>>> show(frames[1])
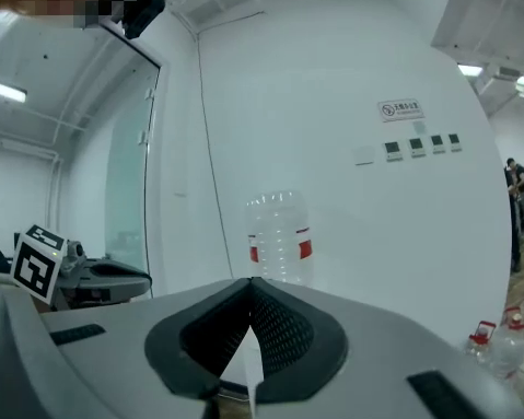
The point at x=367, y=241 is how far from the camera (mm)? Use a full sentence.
The distance from the camera to the point at x=367, y=241 is 656 millimeters.
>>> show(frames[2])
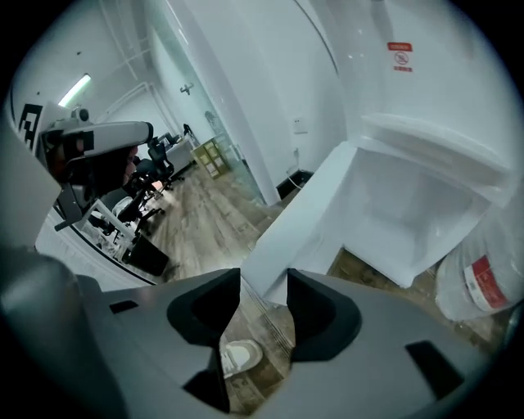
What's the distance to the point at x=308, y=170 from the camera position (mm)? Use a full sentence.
Along the camera's viewing axis, the point at x=308, y=170 is 725 millimeters out.
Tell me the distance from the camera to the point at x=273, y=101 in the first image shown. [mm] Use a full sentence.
From the lens, the point at x=273, y=101 in the first image shown is about 777 millimeters away.
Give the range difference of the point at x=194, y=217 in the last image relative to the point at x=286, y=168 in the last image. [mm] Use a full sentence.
Along the optical axis, the point at x=194, y=217 in the last image is offset behind the point at x=286, y=168 in the last image by 315 millimeters.
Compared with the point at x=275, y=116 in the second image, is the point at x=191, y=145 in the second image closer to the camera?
no
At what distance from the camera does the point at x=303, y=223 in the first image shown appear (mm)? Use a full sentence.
The z-distance from the camera to the point at x=303, y=223 in the first image shown is 566 millimeters.
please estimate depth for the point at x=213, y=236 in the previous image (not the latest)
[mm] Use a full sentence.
The z-distance from the camera to the point at x=213, y=236 in the previous image (not the latest) is 867 millimeters.
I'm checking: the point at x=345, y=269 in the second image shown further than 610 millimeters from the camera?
no
